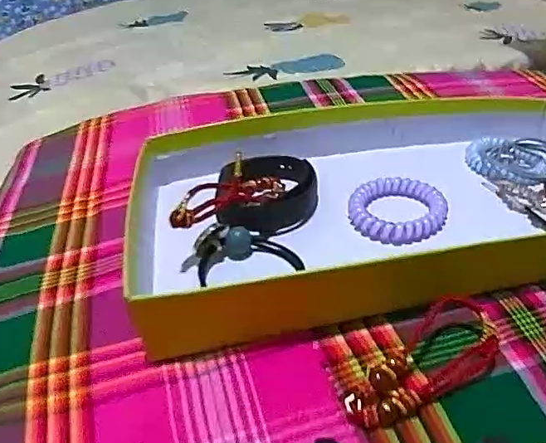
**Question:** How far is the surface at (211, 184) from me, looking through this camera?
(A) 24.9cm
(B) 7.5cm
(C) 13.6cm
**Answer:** A

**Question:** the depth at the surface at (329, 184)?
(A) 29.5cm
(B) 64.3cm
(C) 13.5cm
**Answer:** A

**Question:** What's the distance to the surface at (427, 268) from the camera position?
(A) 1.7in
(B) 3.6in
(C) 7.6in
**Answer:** C

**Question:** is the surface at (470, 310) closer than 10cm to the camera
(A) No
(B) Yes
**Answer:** A

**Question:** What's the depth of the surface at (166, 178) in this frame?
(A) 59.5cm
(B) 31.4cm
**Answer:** B

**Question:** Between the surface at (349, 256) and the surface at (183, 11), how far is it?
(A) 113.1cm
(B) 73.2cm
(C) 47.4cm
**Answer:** A

